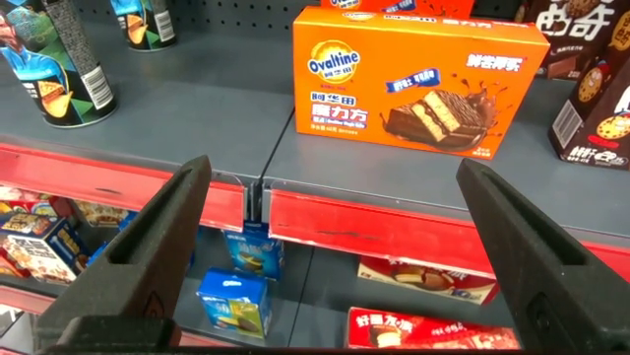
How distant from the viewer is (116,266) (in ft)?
0.236

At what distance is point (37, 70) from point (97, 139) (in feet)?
0.232

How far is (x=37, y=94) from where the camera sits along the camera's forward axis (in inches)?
11.06

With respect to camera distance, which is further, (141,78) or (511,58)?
(141,78)

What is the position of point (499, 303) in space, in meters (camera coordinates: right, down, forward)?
(0.347, 0.240, 0.599)

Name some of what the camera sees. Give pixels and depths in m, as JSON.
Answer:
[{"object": "orange cake box", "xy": [418, 73], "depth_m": 0.228}]

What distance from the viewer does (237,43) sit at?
0.445 metres

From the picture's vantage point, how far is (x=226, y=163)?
0.865ft

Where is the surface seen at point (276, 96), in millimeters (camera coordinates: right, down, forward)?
(-40, -83, 342)

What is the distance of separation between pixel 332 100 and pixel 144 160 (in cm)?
16.4

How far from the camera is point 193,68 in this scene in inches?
15.33

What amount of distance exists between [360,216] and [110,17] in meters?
0.531

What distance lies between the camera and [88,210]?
2.151 feet

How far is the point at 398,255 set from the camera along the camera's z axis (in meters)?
0.244

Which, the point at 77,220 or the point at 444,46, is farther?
the point at 77,220

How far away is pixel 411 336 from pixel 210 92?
0.419 meters

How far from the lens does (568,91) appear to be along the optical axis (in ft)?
1.173

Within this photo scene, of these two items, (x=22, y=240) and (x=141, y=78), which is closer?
(x=141, y=78)
